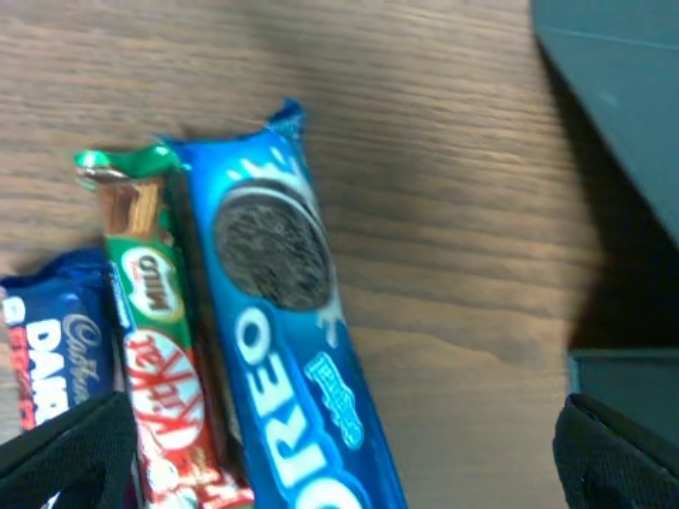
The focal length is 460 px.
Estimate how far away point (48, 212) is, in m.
0.175
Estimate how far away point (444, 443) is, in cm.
19.0
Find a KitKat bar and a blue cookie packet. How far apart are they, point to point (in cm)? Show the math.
KitKat bar: pixel (186, 480), depth: about 15.2 cm
Blue cookie packet: pixel (317, 454), depth: about 14.3 cm
Offset across the image: about 4.6 cm
Depth offset = 15.2 - 14.3 = 0.9 cm
Total distance = sqrt(offset across the image^2 + depth offset^2) = sqrt(4.6^2 + 0.9^2) = 4.7 cm
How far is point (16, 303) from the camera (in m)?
0.150
